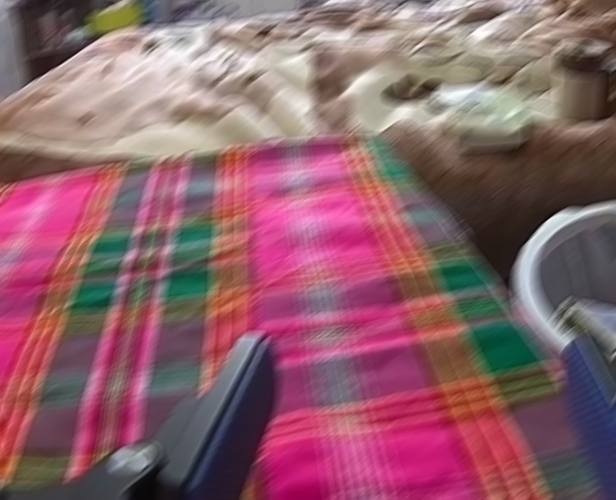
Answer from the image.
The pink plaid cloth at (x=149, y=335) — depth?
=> 37.1cm
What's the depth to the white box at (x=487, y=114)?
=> 73.6cm
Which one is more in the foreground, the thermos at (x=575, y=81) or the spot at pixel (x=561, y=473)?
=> the spot at pixel (x=561, y=473)
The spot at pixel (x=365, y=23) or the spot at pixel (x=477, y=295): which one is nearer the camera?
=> the spot at pixel (x=477, y=295)
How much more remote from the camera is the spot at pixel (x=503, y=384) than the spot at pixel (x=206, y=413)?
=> 19.4cm
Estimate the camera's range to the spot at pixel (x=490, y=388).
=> 29.1cm
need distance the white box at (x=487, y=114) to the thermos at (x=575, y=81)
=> 18.2cm
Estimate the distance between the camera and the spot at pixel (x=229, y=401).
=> 10.2cm
